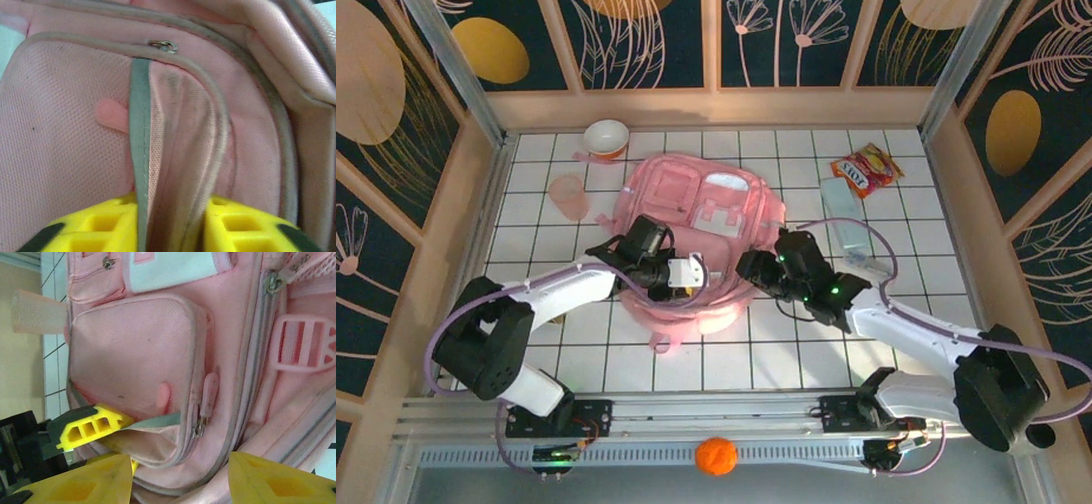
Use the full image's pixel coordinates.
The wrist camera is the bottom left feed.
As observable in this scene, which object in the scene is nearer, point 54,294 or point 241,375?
point 241,375

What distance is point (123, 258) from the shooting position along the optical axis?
23.9cm

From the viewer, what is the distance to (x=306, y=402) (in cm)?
12.8

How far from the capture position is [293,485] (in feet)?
0.23

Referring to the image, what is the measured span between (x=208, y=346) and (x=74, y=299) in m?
0.23

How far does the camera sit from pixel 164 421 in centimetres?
17.5

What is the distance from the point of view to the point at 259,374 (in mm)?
148

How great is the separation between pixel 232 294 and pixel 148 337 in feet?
0.25

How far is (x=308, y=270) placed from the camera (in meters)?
0.13

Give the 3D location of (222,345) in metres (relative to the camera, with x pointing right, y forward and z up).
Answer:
(0.037, 0.156, 0.021)

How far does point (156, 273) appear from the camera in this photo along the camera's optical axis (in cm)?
20.2

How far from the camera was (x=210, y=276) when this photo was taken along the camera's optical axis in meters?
0.17

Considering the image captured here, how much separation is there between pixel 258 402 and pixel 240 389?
0.01m

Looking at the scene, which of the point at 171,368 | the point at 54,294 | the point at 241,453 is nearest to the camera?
the point at 241,453

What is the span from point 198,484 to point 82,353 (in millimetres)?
202

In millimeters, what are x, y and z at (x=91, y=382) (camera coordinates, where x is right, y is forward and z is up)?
(-87, 271, -5)

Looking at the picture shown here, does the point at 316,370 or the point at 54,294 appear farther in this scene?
the point at 54,294
